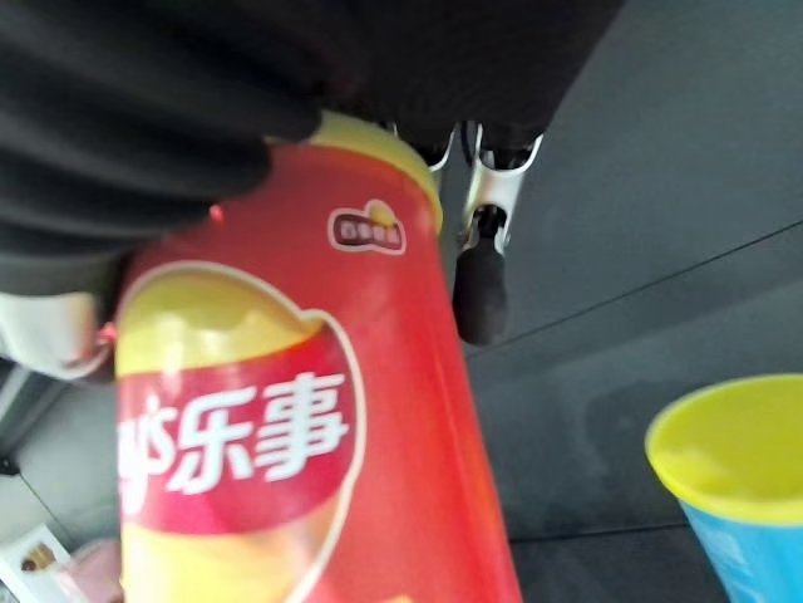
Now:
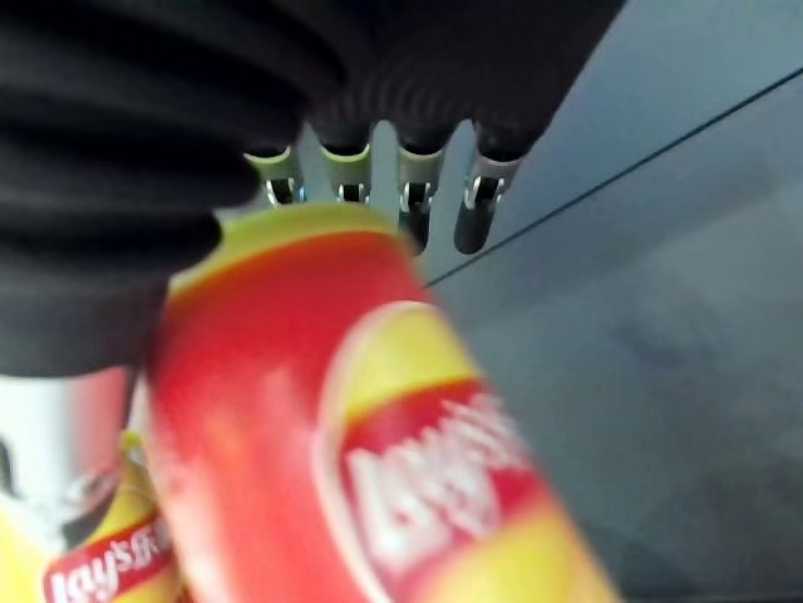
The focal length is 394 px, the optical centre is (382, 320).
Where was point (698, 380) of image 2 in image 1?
[609, 420]
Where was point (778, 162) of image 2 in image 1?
[650, 309]
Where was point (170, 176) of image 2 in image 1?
on the gripper
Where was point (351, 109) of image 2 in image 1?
on the gripper
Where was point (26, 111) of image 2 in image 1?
on the gripper
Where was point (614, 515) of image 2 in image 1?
[566, 488]
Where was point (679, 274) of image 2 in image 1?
[595, 363]
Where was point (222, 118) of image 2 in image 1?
on the gripper
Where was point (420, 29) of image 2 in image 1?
on the gripper
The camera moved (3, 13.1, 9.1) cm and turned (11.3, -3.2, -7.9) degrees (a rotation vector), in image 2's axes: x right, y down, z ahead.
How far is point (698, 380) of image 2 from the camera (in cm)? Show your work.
In image 1: (609, 420)
Lens distortion: small
Without the rotation = (609, 420) rotated by (-11.3, 3.2, 7.9) degrees = (637, 550)
Shift in y = 550 - 380 = 170 px
Pixels from centre = 550 - 320 = 230 px
Depth = (focal length · move down - pixels from centre · move ahead) / shift = (394 · 13.1 - 230 · 9.1) / 170 = (5161.4 - 2093) / 170 = 3068.4 / 170 = 18.0 cm
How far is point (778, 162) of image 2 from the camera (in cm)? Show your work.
In image 1: (650, 309)
Lens distortion: small
Without the rotation = (650, 309) rotated by (-11.3, 3.2, 7.9) degrees = (684, 430)
Shift in y = 430 - 162 = 268 px
Pixels from centre = 430 - 320 = 110 px
Depth = (focal length · move down - pixels from centre · move ahead) / shift = (394 · 13.1 - 110 · 9.1) / 268 = (5161.4 - 1001) / 268 = 4160.4 / 268 = 15.5 cm
